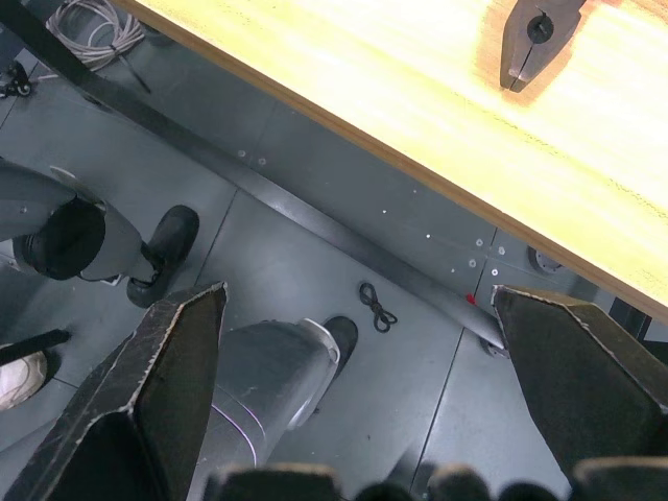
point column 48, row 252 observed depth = 400mm.
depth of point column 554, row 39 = 174mm.
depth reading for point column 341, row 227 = 736mm.
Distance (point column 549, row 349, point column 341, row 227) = 657mm.
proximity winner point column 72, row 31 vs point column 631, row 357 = Point column 631, row 357.
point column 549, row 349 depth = 82mm.
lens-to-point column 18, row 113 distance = 810mm.
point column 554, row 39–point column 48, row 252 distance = 444mm.
